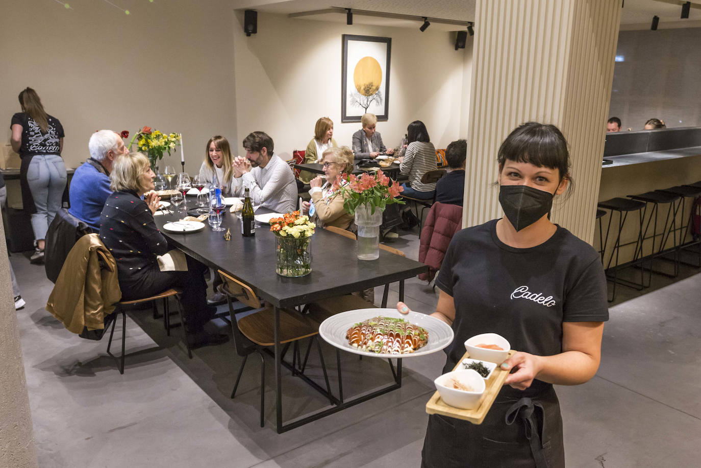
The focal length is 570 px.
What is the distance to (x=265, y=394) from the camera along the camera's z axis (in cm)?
334

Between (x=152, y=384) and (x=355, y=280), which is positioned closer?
(x=355, y=280)

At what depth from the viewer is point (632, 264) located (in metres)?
5.51

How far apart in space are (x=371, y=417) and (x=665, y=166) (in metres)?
4.36

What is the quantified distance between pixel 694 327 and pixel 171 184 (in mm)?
4691

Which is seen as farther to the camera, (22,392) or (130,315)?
(130,315)

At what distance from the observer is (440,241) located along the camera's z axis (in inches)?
176

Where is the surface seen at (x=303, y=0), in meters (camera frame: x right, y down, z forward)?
(-0.51, -2.53, 6.23)

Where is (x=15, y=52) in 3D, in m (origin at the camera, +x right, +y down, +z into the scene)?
(-3.43, -1.85, 5.86)

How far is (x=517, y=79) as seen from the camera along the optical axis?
3.20 meters

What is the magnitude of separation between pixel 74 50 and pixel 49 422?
15.1 feet

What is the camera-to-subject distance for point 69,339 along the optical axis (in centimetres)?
404

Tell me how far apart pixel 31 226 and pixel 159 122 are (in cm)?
189

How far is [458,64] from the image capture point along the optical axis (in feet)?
33.0

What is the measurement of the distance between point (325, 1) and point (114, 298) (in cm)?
426

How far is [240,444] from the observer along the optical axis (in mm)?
2850

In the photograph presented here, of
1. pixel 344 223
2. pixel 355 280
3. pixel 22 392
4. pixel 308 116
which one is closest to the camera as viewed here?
pixel 22 392

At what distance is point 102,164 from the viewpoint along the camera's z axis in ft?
14.2

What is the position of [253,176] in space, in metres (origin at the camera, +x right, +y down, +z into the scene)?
(-0.81, -0.49, 4.83)

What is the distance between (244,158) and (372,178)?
77.2 inches

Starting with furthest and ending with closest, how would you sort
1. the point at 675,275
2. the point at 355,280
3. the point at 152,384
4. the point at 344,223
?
the point at 675,275
the point at 344,223
the point at 152,384
the point at 355,280

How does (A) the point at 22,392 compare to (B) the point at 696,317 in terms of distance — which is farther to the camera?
(B) the point at 696,317

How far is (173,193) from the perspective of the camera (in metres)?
4.43
